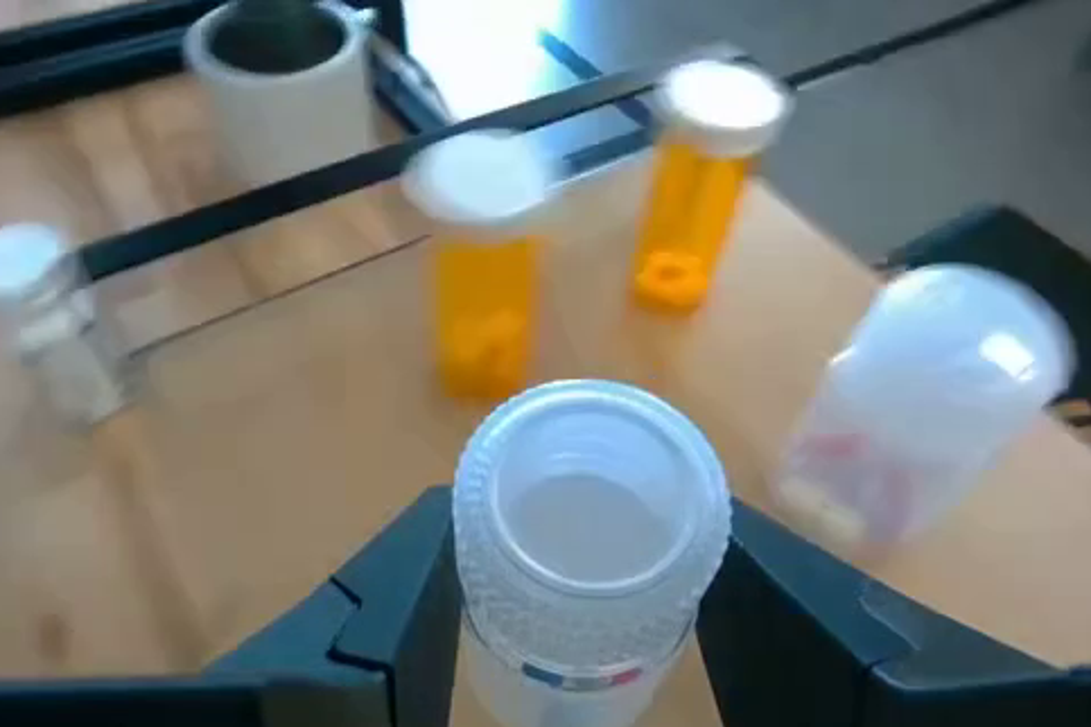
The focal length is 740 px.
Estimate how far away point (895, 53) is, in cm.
227.7
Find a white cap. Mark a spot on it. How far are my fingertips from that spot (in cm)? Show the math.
Where the fingertips would meet: pixel (602, 537), depth ≈ 10.9 cm
White cap: pixel (723, 102), depth ≈ 15.8 cm
Forward = object depth - fingertip depth = 15.8 - 10.9 = 4.9 cm
Right of the fingertips ≈ 3.1 cm
Down from the fingertips ≈ -8.5 cm
Straight-line distance = sqrt(forward^2 + right^2 + down^2) = sqrt(4.9^2 + 3.1^2 + (-8.5)^2) = 10.3 cm
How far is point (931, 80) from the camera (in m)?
2.19
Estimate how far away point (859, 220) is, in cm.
179.4
